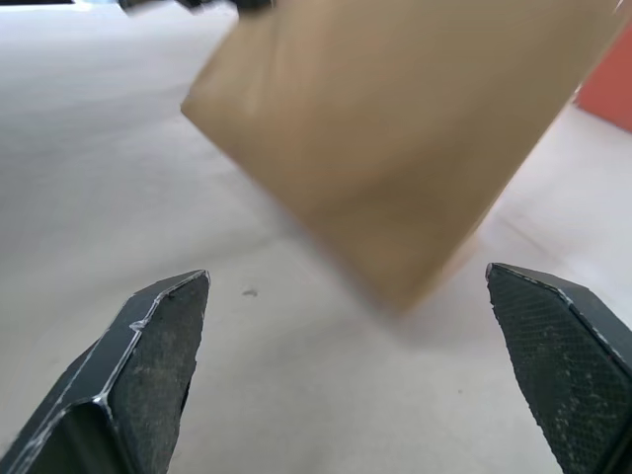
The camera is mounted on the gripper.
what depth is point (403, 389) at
about 0.166 m
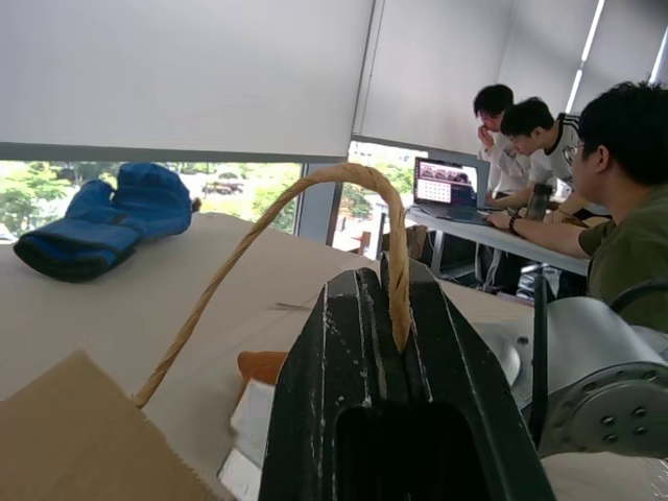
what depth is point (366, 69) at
about 1.446 m
